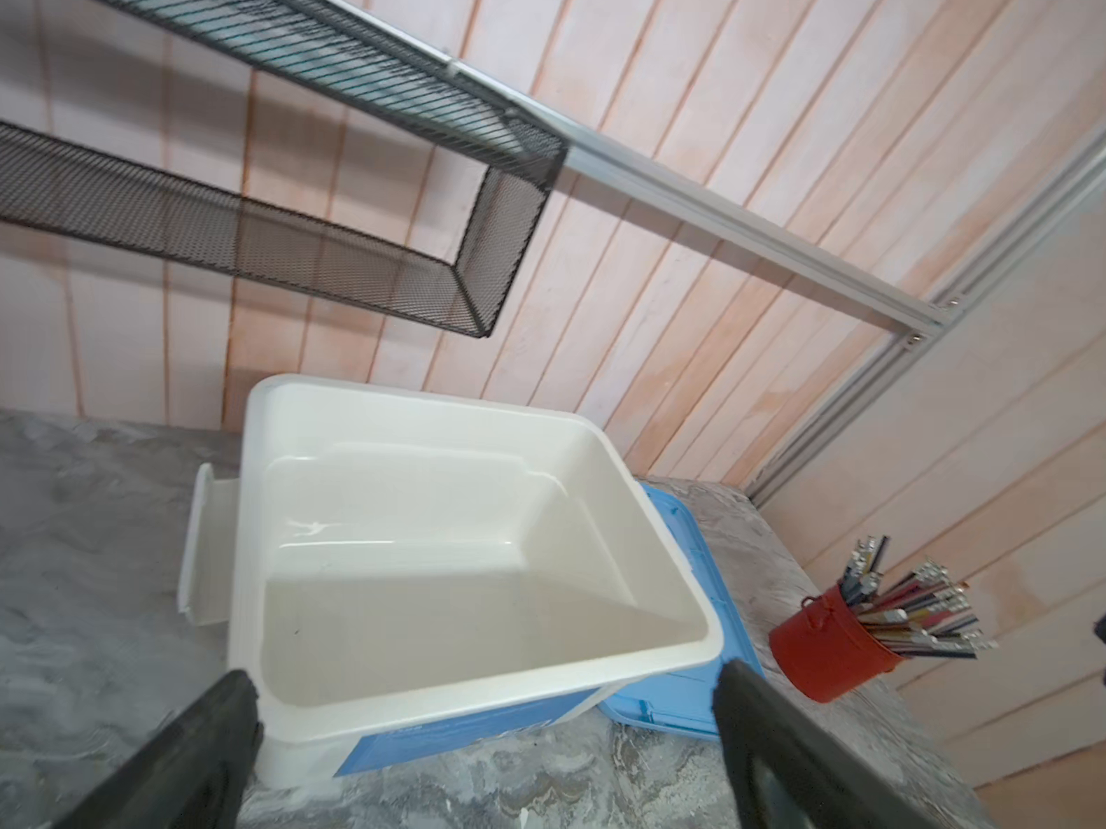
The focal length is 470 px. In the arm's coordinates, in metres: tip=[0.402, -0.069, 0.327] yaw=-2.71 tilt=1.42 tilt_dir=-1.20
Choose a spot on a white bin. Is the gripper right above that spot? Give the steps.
White bin: pixel (458, 574)
Where the gripper would land: below the picture
Offset right in the picture ~ 0.091 m
Offset up in the picture ~ 0.266 m
Picture right, in the arm's axes = (cos(yaw), sin(yaw)) = (cos(-2.71), sin(-2.71)) = (-0.908, -0.418)
Picture up, in the arm's axes = (-sin(yaw), cos(yaw)) = (0.418, -0.908)
Move = offset right * picture right + offset up * picture up = 0.091 * (-0.908, -0.418) + 0.266 * (0.418, -0.908) = (0.029, -0.280) m
Goal = tip + move = (0.402, -0.069) + (0.029, -0.280) = (0.431, -0.349) m
Length of the move = sqrt(0.029**2 + (-0.280)**2) = 0.281 m
Lined up (within 0.02 m)? 0.281 >= 0.02, so no
